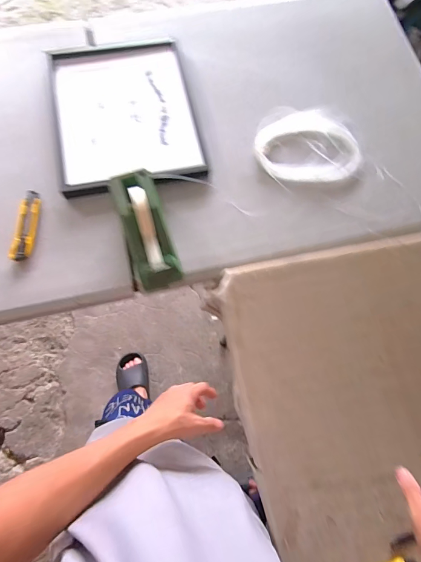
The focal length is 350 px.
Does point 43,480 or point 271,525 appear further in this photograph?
point 271,525

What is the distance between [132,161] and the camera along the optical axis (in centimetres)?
72.1

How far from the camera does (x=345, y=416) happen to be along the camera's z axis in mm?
607

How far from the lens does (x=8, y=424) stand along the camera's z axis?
1.268 meters

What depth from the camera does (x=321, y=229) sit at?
0.736m

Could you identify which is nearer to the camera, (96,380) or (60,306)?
(60,306)

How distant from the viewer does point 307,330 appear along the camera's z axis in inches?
25.58

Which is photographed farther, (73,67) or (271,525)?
(73,67)

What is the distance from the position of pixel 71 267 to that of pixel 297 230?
472 millimetres

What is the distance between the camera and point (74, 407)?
1.310 m

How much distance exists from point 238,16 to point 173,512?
3.500 ft

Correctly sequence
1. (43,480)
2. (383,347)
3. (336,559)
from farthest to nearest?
(383,347), (336,559), (43,480)

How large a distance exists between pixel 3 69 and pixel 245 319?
32.67 inches

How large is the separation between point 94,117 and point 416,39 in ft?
5.256

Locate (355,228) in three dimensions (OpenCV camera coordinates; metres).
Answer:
(0.306, -0.111, 0.729)

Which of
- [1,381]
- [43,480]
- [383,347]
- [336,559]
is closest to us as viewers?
[43,480]

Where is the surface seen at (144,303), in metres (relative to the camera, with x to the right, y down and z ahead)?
(-0.269, 0.093, 1.422)

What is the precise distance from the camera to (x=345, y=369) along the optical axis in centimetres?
63.2

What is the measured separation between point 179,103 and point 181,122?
5.0 cm

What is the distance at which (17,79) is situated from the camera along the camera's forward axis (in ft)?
2.715

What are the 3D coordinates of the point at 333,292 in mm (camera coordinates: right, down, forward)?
(234, 21, 660)

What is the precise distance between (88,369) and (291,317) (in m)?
0.973

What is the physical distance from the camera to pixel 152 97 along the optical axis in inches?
30.38
